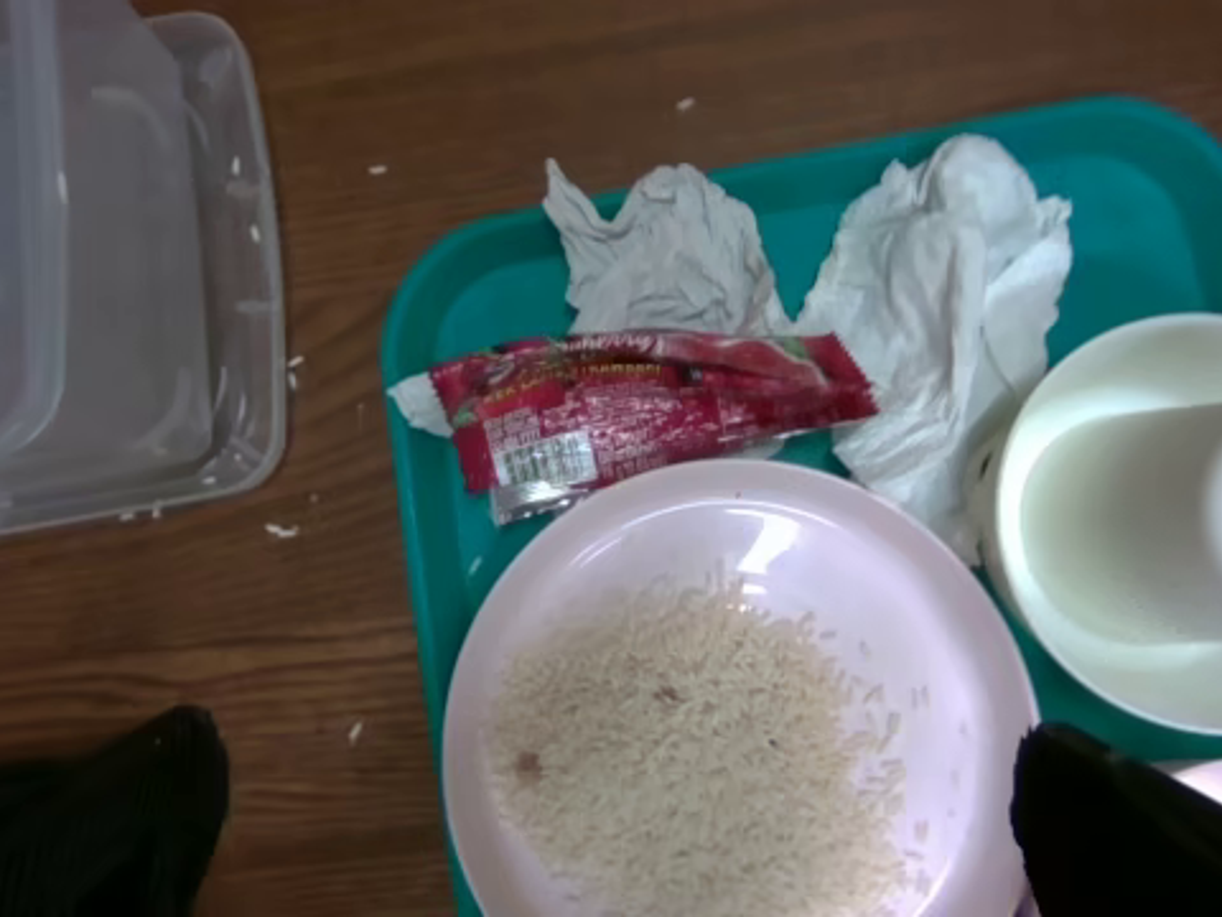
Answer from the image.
[request] Estimate the red snack wrapper near (584, 408)'s real width, not how big it looks in the image. In cm, please. Answer in a sentence.
[reply] The red snack wrapper near (584, 408) measures 4.5cm across.
[request] Could you tell me how long the red snack wrapper near (584, 408) is in the real world (cm)? Answer in a sentence.
[reply] Measured along its longest side, the red snack wrapper near (584, 408) is about 12.7cm.
